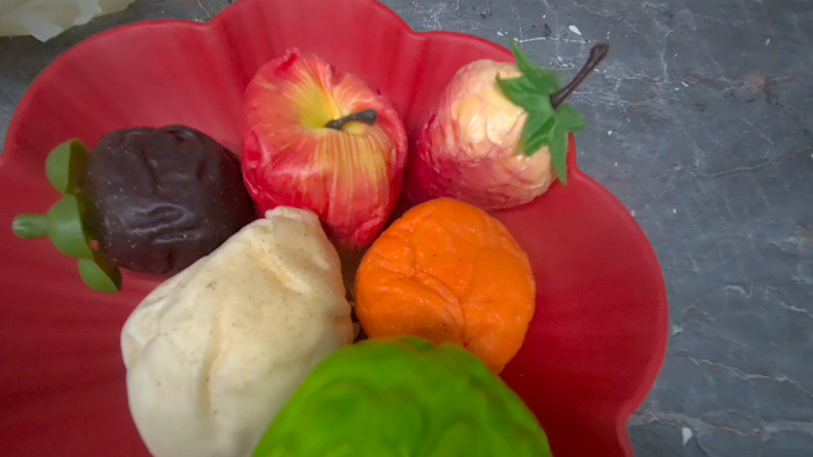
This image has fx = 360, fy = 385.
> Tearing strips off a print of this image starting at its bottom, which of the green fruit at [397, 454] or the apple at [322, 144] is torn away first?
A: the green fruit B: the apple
A
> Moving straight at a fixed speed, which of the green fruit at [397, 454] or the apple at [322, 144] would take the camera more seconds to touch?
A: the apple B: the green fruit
A
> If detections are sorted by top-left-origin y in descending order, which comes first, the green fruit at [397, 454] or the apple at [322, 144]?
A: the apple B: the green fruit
B
